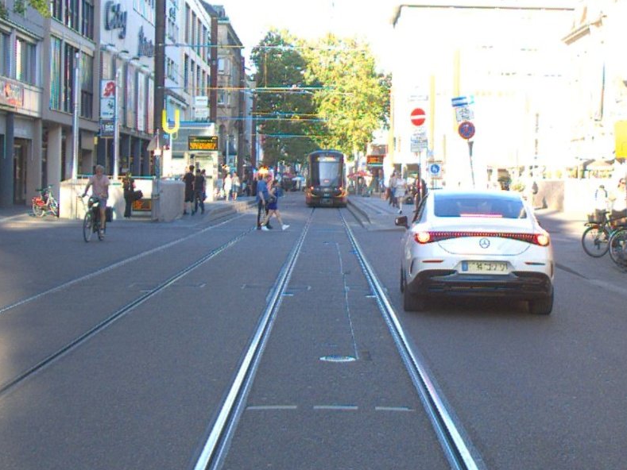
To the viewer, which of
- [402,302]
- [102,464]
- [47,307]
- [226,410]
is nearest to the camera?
[102,464]

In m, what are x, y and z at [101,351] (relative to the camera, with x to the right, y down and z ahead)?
(-1.93, 1.01, 11.82)

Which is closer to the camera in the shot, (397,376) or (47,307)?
(397,376)

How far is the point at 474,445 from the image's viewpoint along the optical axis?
25.1 ft

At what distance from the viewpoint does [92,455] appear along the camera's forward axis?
23.9 ft

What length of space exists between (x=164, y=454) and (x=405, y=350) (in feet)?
16.0

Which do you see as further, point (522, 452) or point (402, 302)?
point (402, 302)

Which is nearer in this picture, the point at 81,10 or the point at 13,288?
the point at 13,288

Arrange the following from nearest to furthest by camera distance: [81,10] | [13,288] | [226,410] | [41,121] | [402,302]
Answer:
[226,410], [402,302], [13,288], [41,121], [81,10]

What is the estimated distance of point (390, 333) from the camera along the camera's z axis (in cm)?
1335

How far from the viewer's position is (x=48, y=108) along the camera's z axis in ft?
196

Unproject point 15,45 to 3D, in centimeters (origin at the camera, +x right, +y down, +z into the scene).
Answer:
(-1266, -770, 5484)

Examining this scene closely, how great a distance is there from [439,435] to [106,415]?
2198mm

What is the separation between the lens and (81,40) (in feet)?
224

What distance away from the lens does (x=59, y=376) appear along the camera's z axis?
33.8 feet

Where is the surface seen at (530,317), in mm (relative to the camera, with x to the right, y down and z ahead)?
(2585, 931, 15221)

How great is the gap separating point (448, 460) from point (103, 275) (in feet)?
47.0

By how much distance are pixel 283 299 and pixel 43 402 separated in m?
8.45

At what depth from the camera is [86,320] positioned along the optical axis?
47.5 ft

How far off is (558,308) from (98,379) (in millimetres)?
6993

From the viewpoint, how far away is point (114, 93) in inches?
2883

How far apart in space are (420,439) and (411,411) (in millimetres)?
958

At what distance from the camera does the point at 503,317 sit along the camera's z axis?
49.8 ft
